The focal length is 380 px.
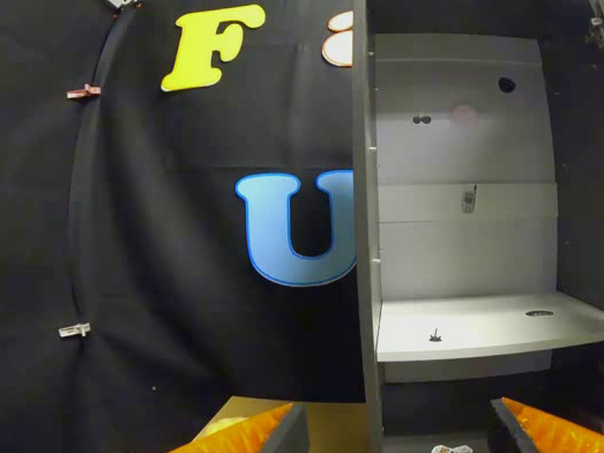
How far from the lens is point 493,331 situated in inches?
16.63

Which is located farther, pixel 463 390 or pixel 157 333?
pixel 157 333

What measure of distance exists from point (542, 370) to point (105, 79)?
144.4 cm

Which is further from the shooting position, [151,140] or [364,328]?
[151,140]

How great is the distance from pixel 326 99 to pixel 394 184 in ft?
1.208

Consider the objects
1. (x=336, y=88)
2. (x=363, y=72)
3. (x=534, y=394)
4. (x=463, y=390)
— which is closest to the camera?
(x=363, y=72)

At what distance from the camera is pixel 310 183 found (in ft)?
2.869

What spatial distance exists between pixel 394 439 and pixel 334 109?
0.821 meters

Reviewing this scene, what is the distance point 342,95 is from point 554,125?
0.520m

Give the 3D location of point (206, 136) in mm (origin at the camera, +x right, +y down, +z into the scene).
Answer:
(-259, -259, 921)

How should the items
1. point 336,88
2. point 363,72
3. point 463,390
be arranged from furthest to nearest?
point 336,88, point 463,390, point 363,72

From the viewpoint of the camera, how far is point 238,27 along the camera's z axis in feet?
3.013

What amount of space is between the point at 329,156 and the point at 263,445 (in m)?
0.817

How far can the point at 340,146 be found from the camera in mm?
875

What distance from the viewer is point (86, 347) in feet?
2.861

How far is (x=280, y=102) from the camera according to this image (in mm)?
900

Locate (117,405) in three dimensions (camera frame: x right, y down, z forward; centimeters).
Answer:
(-59.8, 58.4, 89.8)

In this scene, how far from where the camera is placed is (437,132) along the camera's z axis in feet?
2.137

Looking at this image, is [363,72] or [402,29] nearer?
[363,72]

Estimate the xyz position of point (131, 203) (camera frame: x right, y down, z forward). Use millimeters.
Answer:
(-469, -68, 929)

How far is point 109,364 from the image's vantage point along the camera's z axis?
0.914 meters

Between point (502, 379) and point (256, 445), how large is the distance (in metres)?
0.683

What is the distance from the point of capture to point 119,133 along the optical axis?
0.935m
